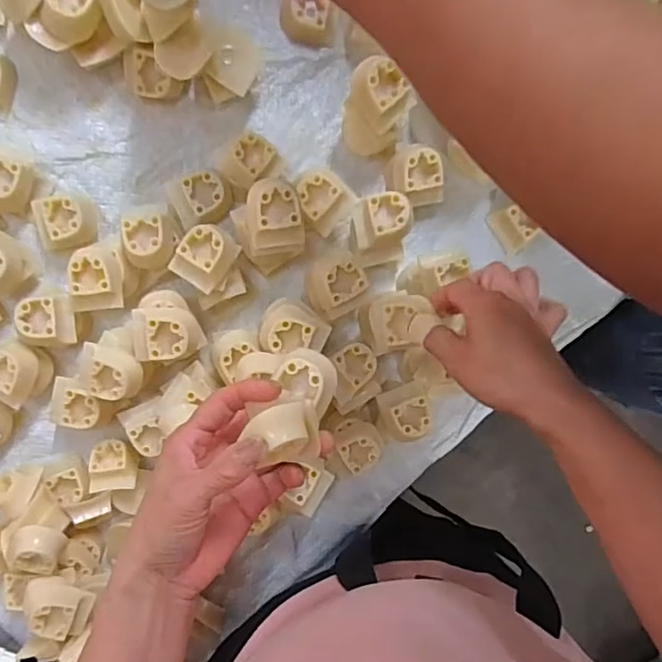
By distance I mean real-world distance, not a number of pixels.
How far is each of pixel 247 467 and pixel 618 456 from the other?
0.195 meters

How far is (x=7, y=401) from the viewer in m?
0.393

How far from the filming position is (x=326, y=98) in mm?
483

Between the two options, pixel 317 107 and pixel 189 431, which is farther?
pixel 317 107

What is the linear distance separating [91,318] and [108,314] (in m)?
0.016

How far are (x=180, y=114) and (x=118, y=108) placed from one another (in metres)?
0.050

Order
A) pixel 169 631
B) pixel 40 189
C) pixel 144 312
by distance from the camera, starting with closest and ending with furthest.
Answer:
pixel 169 631
pixel 144 312
pixel 40 189

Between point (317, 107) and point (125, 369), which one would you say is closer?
point (125, 369)

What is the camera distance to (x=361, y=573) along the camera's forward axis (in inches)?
15.24

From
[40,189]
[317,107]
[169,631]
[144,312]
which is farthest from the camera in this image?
[317,107]

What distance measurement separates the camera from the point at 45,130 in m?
0.441

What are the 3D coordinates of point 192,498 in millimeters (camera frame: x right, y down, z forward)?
(-73, 88, 269)

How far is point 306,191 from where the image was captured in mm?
446

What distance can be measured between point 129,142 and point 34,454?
0.886ft

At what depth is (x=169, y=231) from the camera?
42.0 centimetres

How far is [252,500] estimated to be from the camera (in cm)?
32.6

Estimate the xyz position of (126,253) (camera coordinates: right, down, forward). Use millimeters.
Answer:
(-160, -56, 420)

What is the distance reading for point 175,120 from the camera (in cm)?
45.8

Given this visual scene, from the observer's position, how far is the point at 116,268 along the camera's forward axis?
0.412m

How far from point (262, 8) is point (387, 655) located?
18.36 inches

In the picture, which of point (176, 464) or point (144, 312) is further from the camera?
point (144, 312)

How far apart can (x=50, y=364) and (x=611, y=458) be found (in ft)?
1.276

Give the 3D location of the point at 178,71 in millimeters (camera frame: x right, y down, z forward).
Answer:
(-114, -181, 418)
